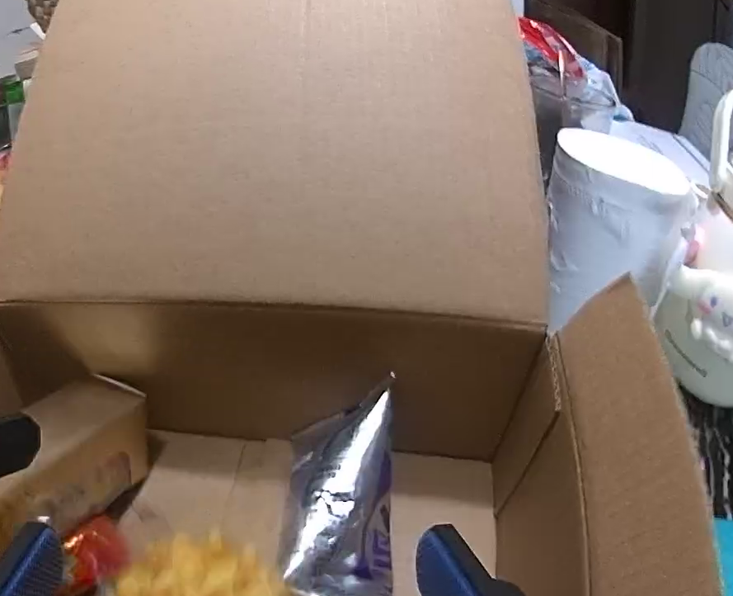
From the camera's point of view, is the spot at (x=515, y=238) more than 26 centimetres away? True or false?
False
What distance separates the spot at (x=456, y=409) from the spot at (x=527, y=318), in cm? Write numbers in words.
Five centimetres
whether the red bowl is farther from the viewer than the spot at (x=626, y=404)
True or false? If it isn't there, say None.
None
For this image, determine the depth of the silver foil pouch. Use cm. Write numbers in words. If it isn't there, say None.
Fifteen centimetres
